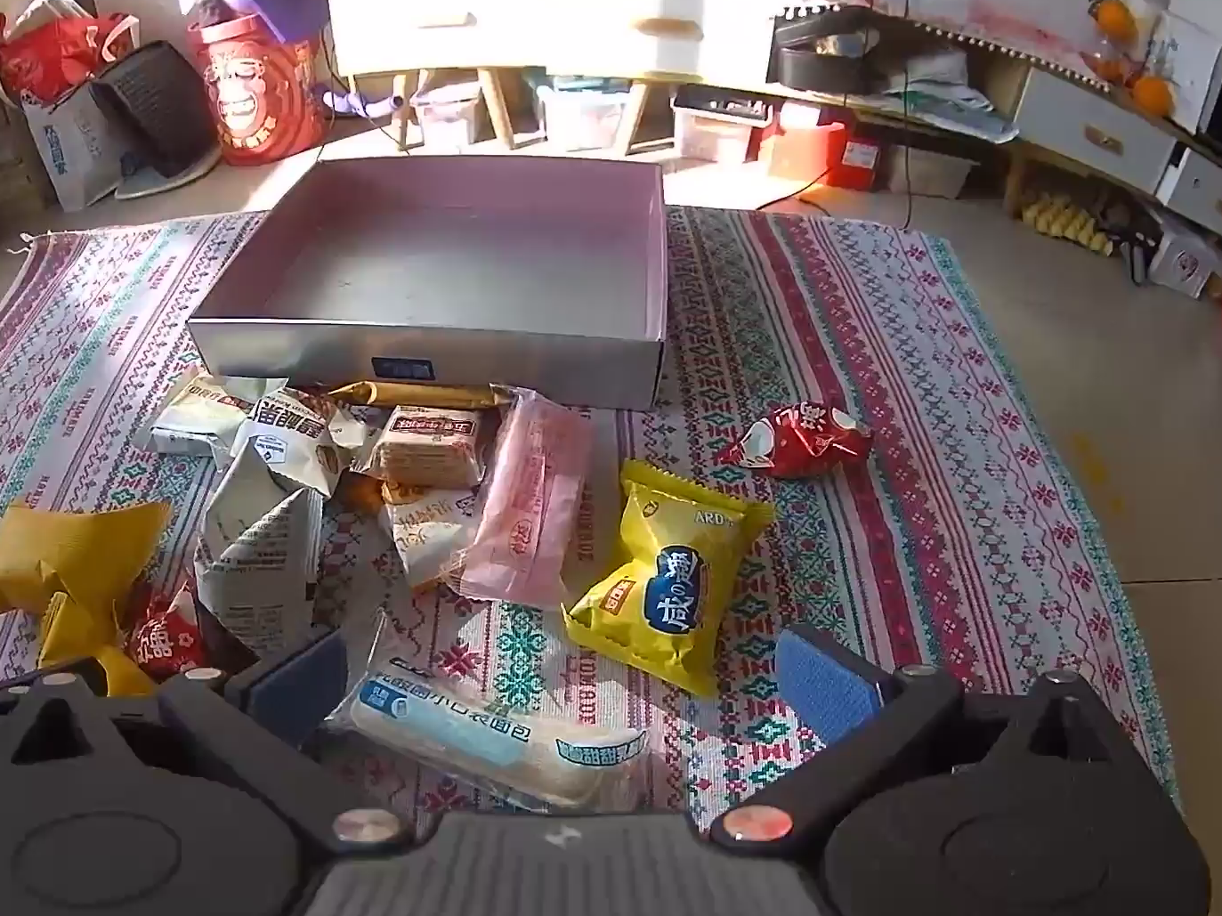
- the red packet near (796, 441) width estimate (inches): 1.2
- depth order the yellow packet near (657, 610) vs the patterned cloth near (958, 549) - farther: patterned cloth
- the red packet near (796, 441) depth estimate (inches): 10.9
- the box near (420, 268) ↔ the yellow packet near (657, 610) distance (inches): 10.6
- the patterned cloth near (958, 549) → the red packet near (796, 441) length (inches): 3.8
